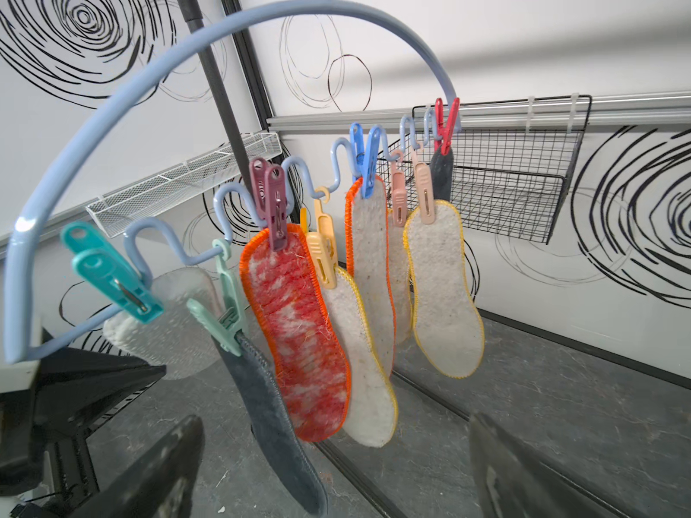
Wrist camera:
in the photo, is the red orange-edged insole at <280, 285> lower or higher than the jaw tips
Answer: higher
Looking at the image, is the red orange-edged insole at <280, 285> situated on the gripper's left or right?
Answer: left
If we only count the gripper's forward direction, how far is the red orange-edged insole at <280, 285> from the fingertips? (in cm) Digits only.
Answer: 10.0
